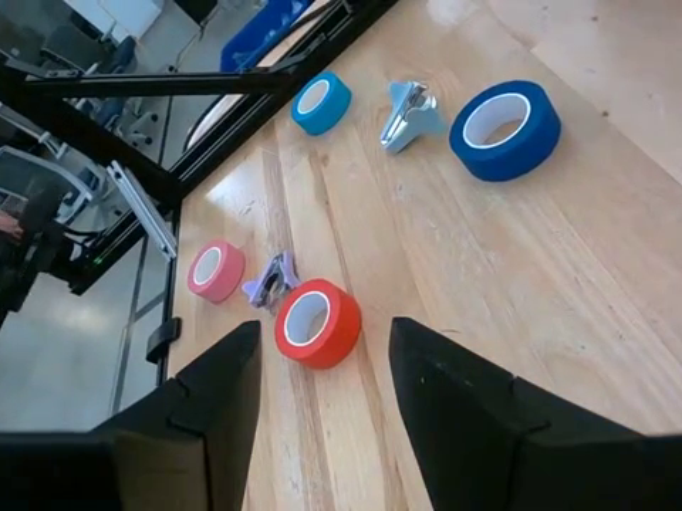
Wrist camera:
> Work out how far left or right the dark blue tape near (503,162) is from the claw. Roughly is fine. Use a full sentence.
The arm's lateral step to align the jaws with the dark blue tape near (503,162) is 12 cm to the right.
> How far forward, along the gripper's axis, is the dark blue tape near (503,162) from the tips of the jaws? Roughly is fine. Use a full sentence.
To be level with the dark blue tape near (503,162), the gripper must still advance 19 cm.
